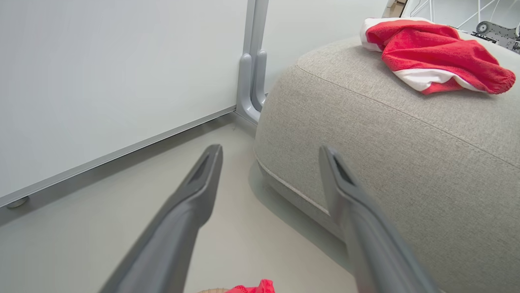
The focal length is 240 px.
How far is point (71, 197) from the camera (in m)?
0.499
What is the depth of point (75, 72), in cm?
38.5
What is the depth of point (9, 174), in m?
0.379
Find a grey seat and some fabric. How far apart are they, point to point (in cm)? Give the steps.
Grey seat: at (462, 156), depth ≈ 29.2 cm
Fabric: at (442, 62), depth ≈ 33.0 cm
Offset in the image plane ≈ 12.9 cm
Depth offset = 33.0 - 29.2 = 3.8 cm
Total distance = √(offset in the image plane² + depth offset²) = √(12.9² + 3.8²) = 13.4 cm
